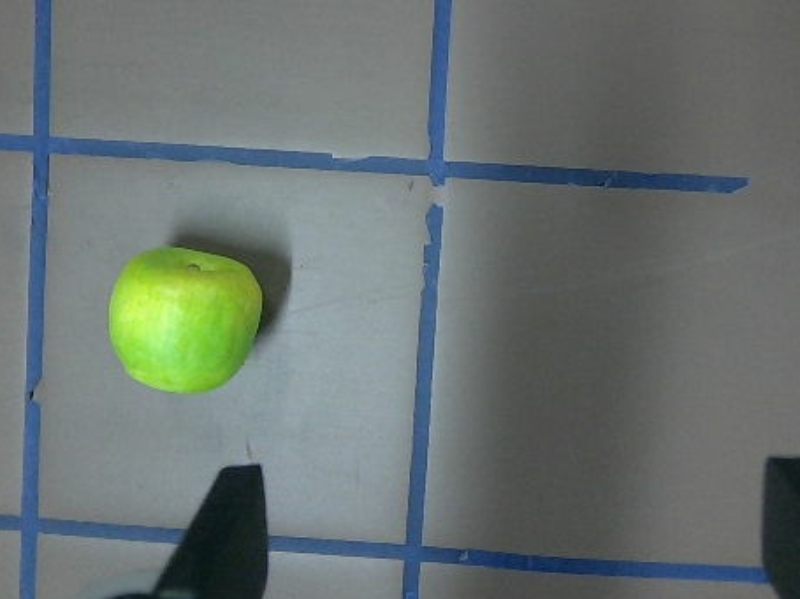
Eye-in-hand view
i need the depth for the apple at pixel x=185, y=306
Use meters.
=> 0.434 m.
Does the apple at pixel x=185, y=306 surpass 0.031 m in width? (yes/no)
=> Yes.
